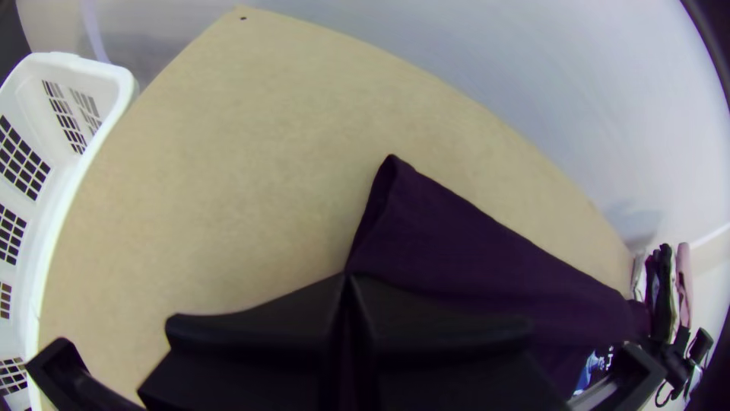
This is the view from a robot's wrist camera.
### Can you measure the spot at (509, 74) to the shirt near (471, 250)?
The distance of the spot at (509, 74) from the shirt near (471, 250) is about 270 millimetres.

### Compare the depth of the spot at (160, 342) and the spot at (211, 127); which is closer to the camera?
Of the spot at (160, 342) and the spot at (211, 127), the lower depth value goes to the spot at (160, 342).

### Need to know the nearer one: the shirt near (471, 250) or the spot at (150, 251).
Of the shirt near (471, 250) and the spot at (150, 251), the one in front from the camera's view is the spot at (150, 251).

